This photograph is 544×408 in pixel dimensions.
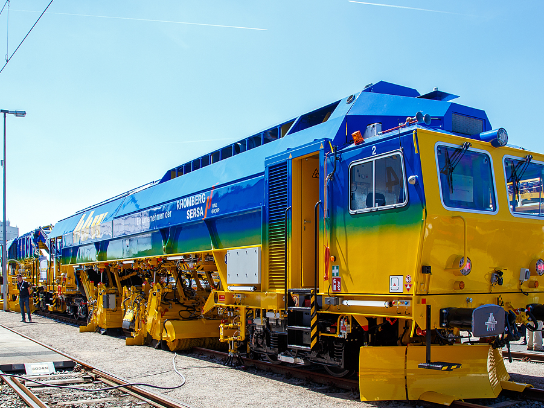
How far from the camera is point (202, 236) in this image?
33.7 ft

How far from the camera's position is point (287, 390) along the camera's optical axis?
24.6ft

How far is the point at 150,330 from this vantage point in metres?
12.3

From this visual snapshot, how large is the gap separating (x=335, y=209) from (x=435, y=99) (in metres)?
2.34

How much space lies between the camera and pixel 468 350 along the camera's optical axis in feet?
21.7

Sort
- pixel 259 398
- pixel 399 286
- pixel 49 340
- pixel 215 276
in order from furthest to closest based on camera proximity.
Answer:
pixel 49 340
pixel 215 276
pixel 259 398
pixel 399 286

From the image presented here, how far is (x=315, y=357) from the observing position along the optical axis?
750cm

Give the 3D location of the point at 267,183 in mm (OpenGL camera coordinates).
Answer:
(-62, 322, -8379)

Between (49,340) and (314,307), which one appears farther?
(49,340)

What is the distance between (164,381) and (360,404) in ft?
10.4

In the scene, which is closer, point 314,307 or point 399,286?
point 399,286

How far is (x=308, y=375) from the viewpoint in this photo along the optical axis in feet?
27.1

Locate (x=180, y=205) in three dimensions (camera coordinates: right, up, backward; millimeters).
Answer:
(-1827, -30, -10985)

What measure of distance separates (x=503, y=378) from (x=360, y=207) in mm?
2926

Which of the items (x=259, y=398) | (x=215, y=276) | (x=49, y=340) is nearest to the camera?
(x=259, y=398)

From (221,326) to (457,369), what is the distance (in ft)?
14.4

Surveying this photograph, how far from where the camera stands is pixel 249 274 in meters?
8.43

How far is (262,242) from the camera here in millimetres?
8312

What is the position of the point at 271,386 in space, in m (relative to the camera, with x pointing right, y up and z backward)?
(-0.01, -2.63, -7.81)

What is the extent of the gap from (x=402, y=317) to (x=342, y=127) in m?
2.74

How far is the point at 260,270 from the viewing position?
821 centimetres

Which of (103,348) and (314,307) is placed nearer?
(314,307)

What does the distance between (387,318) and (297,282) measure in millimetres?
1569
